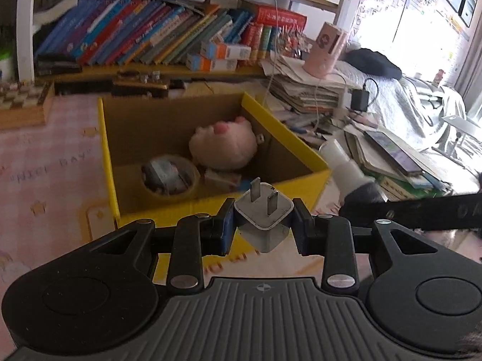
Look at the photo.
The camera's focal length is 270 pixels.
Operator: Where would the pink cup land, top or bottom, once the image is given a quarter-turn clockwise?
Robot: bottom
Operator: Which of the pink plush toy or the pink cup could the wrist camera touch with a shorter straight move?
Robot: the pink plush toy
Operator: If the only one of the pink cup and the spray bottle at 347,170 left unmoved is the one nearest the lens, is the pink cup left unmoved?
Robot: no
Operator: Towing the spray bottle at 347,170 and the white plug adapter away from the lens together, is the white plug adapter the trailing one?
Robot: yes
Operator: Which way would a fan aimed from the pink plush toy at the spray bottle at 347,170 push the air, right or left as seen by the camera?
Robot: right
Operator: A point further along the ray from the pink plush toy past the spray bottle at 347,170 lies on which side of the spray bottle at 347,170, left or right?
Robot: right
